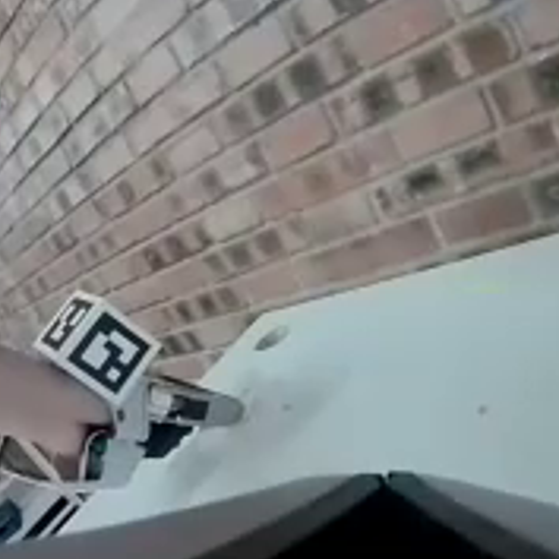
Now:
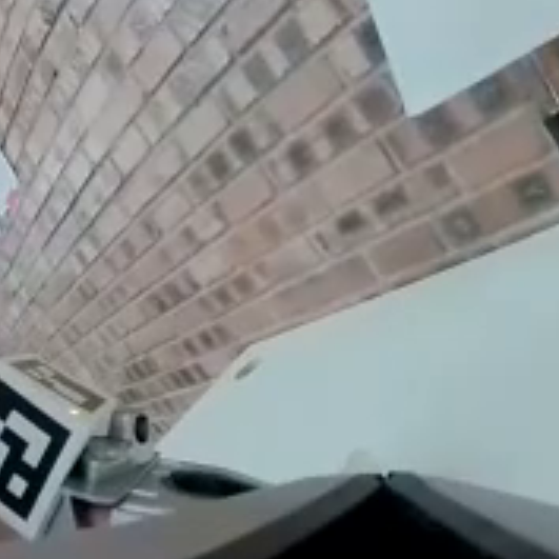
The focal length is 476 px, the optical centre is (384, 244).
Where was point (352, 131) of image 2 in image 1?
[450, 73]
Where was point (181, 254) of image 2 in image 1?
[196, 202]
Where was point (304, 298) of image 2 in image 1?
[345, 263]
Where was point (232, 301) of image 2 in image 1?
[249, 262]
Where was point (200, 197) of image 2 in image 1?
[235, 136]
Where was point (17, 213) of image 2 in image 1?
out of view
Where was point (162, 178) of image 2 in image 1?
[189, 110]
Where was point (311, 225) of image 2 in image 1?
[373, 178]
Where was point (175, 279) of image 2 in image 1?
[181, 231]
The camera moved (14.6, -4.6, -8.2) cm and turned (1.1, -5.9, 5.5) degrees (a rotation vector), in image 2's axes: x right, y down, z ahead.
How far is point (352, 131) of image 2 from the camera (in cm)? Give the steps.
Match in image 1: (450, 73)
Lens distortion: small
With the camera's turn undone = (450, 73) rotated by (-1.1, 5.9, -5.5) degrees = (484, 72)
Parallax in x = 484 − 352 = 132 px
Pixels from centre = 484 − 384 = 100 px
Depth = (focal length × move right − pixels from centre × move ahead) ÷ parallax = (476 × 14.6 − 100 × (-8.2)) ÷ 132 = (6949.6 − (-820)) ÷ 132 = 7769.6 ÷ 132 = 58.9 cm
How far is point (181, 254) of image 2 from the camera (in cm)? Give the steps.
Match in image 1: (196, 202)
Lens distortion: too large to triangulate
Estimated depth ≈ 83.6 cm
